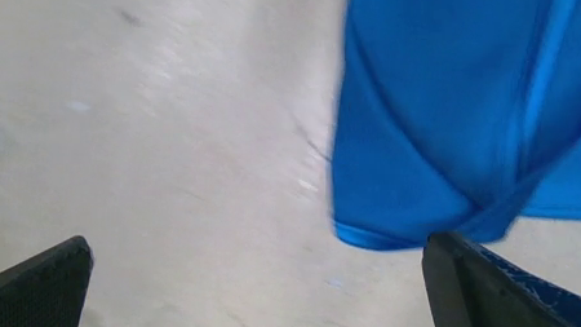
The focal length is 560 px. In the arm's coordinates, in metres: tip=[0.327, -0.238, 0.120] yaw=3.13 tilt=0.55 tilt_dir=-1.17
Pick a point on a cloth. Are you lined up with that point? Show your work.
Cloth: at (562, 88)
Where the gripper would land: (333, 130)
Offset right in the image ≈ 0.090 m
Offset up in the image ≈ 0.024 m
Image right, in the arm's axes = (cos(yaw), sin(yaw)) = (cos(3.13), sin(3.13)) = (-1.000, 0.012)
Image up, in the arm's axes = (-sin(yaw), cos(yaw)) = (-0.012, -1.000)
Move = offset right × image right + offset up × image up = 0.090 × (-1.000, 0.012) + 0.024 × (-0.012, -1.000) = (-0.090, -0.023) m
New position = tip + move = (0.327, -0.238) + (-0.090, -0.023) = (0.237, -0.261) m
Length of the move = √((-0.090)² + (-0.023)²) = 0.093 m
Lined up (within 0.02 m)? 0.093 ≥ 0.02, so no
